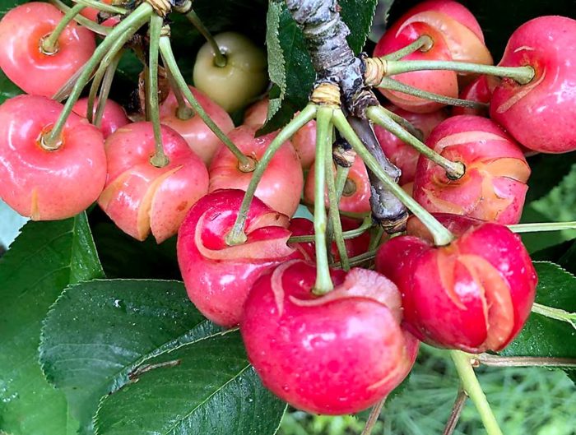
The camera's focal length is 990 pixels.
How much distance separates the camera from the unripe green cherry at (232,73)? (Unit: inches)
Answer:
8.0 inches
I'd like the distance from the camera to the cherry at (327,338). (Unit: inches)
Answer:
5.3 inches
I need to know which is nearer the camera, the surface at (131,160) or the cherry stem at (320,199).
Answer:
the cherry stem at (320,199)
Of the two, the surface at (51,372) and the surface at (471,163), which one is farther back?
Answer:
the surface at (51,372)
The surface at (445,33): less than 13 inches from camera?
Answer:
yes
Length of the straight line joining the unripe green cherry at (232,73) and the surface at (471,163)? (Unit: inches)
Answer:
2.4 inches
